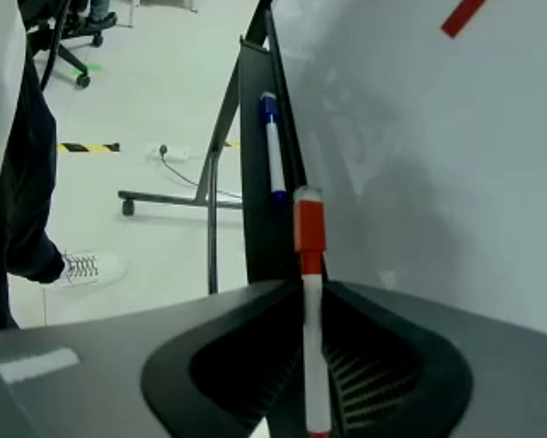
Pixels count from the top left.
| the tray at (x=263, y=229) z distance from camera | 172 mm |
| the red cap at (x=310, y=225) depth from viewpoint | 126 mm |
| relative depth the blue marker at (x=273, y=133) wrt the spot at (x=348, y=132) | 64 mm |
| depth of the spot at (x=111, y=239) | 820 mm |
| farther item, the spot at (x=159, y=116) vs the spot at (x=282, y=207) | The spot at (x=159, y=116) |
